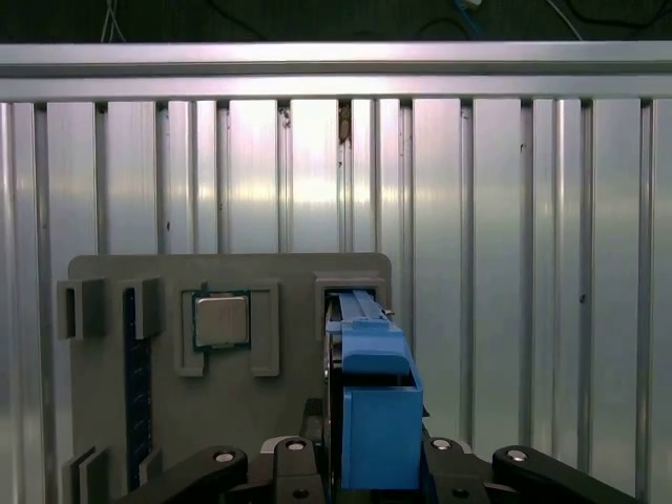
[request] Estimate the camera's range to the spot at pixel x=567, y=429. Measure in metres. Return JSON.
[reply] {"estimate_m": 0.279}
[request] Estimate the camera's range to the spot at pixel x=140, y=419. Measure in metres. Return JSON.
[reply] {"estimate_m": 0.255}
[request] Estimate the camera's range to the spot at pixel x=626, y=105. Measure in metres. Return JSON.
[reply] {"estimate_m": 0.274}
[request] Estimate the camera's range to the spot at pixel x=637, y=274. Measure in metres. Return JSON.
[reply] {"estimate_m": 0.278}
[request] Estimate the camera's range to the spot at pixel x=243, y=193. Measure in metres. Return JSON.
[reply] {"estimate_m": 0.274}
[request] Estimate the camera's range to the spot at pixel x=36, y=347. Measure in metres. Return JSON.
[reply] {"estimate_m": 0.275}
